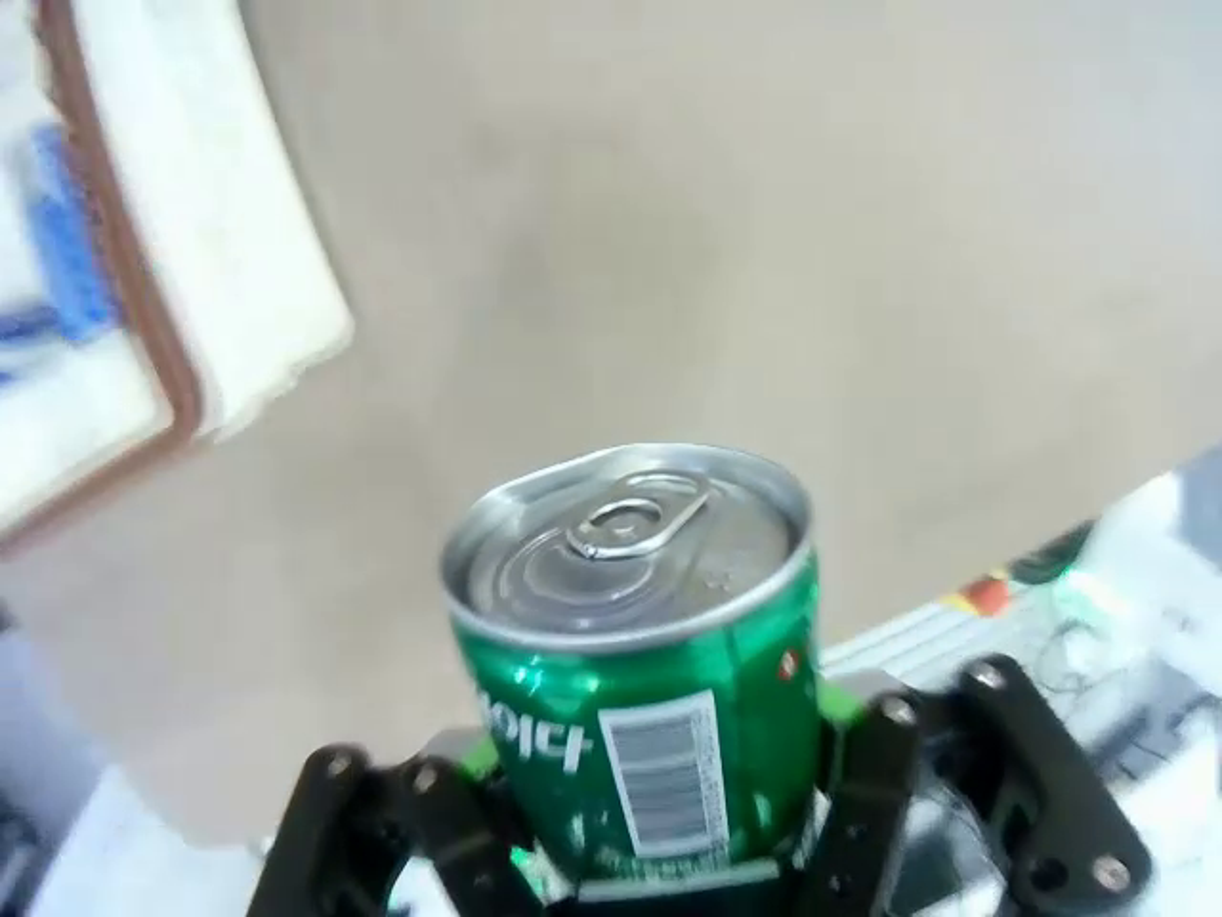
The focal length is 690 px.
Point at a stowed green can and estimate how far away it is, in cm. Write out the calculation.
Pixel: (634, 583)
Edges: (468, 664), (814, 657)
Size in pixels = sqrt((814 - 468)^2 + (664 - 657)^2) = 346 px
True size: about 5.1 cm
Depth = focal length * true size / size in pixels = 690 * 5.1 / 346 = 10.2 cm
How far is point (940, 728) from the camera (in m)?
0.099
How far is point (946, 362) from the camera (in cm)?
43.0
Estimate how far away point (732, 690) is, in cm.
8.8
